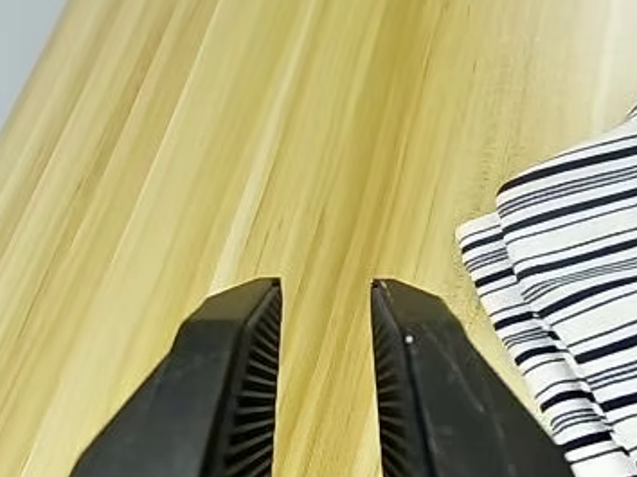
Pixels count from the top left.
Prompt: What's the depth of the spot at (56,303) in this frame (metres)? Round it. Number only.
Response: 0.45

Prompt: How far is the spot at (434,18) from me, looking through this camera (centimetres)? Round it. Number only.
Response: 31

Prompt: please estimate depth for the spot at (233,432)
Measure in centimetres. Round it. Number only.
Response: 6

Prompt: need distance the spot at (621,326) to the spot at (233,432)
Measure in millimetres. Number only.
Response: 170

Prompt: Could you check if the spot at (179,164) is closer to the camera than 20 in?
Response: Yes.

